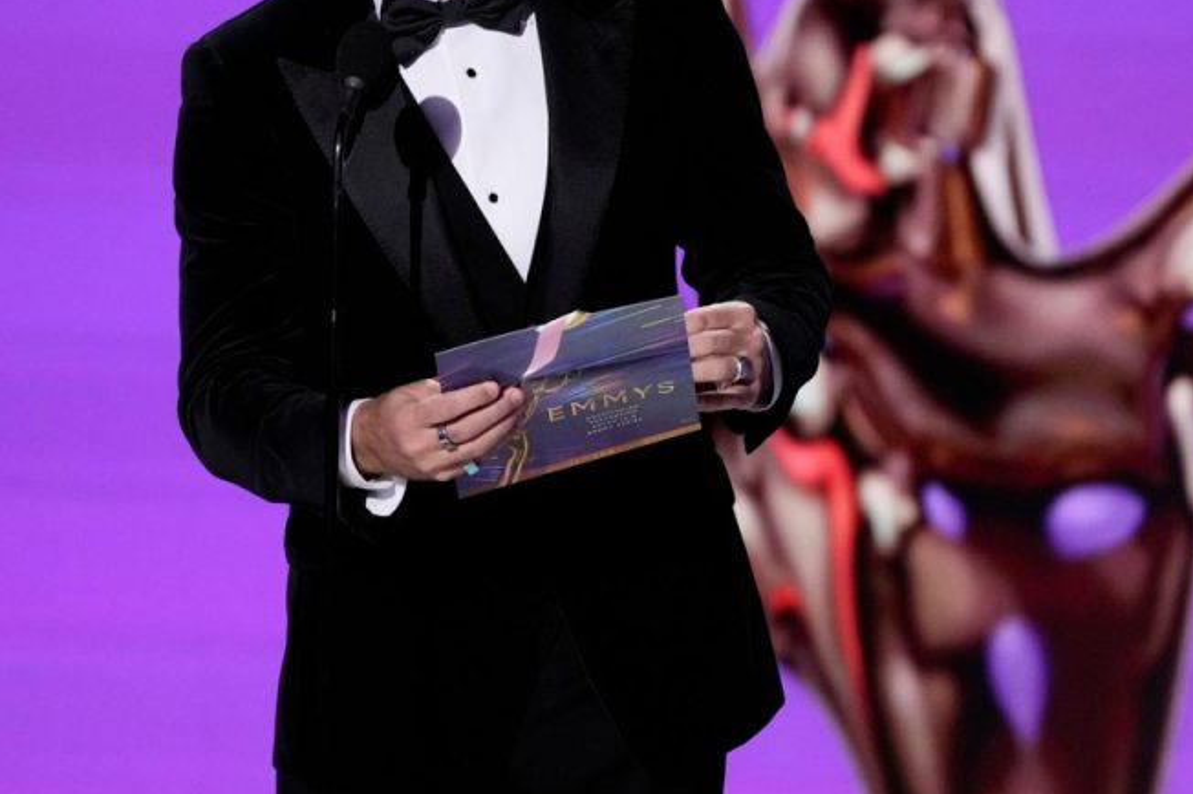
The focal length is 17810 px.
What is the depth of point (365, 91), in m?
13.235
